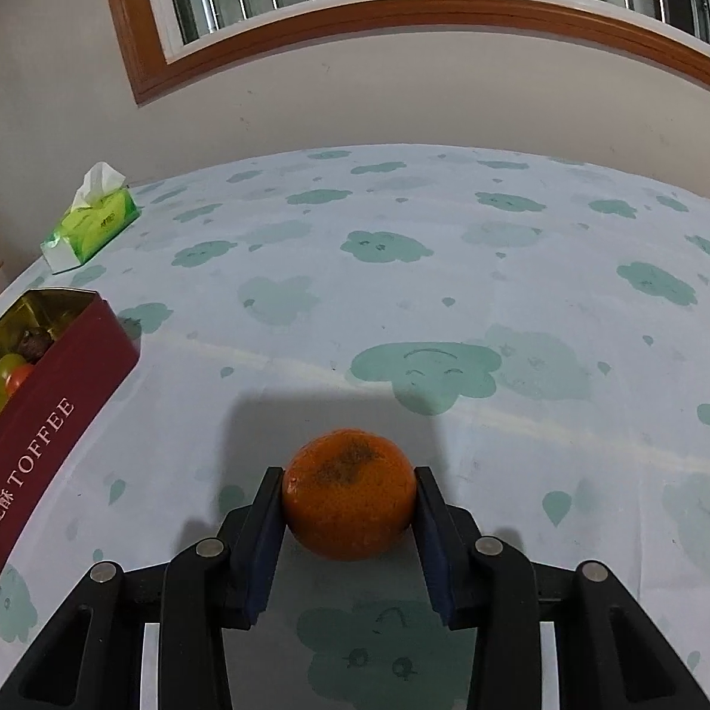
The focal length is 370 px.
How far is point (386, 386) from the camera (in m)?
0.163
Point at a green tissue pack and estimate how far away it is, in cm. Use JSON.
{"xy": [97, 216], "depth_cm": 37.2}
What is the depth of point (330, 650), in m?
0.095
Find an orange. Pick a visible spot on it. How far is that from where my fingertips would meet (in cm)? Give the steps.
Where the fingertips would meet: at (351, 485), depth ≈ 12.9 cm
Orange: at (349, 491), depth ≈ 9.6 cm
Forward = object depth - fingertip depth = 9.6 - 12.9 = -3.3 cm
Right of the fingertips ≈ -0.1 cm
Down from the fingertips ≈ -0.8 cm
Distance = sqrt(forward^2 + right^2 + down^2) = sqrt((-3.3)^2 + (-0.1)^2 + (-0.8)^2) = 3.4 cm
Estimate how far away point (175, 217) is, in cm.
38.9
